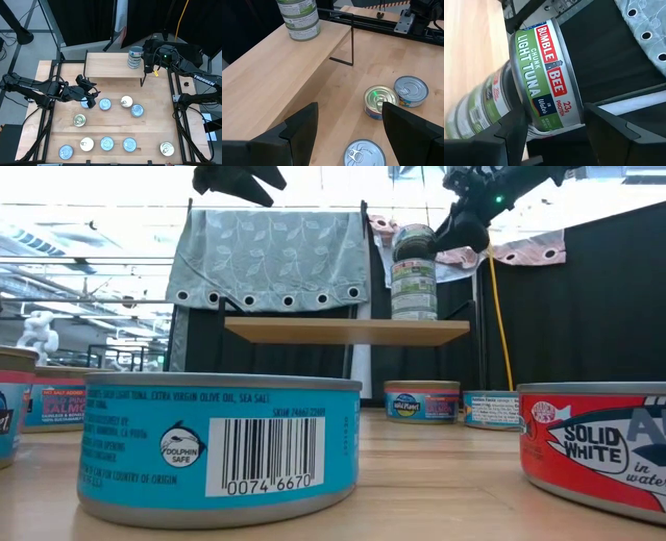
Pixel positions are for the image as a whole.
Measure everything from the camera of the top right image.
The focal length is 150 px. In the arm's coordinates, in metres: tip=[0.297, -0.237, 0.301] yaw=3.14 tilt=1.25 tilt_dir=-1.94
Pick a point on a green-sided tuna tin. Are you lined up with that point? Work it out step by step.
Green-sided tuna tin: at (542, 73)
Where the gripper would land if lowered straight down: (461, 155)
Gap right in the image ≈ -0.030 m (measured in the arm's xy plane; from this camera angle, the point appears right of the landing spot)
Gap up in the image ≈ 0.006 m
Image right, in the arm's axes = (cos(yaw), sin(yaw)) = (cos(3.14), sin(3.14)) = (-1.000, 0.002)
Image up, in the arm's axes = (-sin(yaw), cos(yaw)) = (-0.002, -1.000)
Move = gap right × image right + gap up × image up = -0.030 × (-1.000, 0.002) + 0.006 × (-0.002, -1.000) = (0.030, -0.006) m
Target = tip + move = (0.297, -0.237) + (0.030, -0.006) = (0.327, -0.243) m
Distance to move = √(0.030² + (-0.006)²) = 0.031 m
Lined up (within 0.02 m)? 0.031 ≥ 0.02, so no
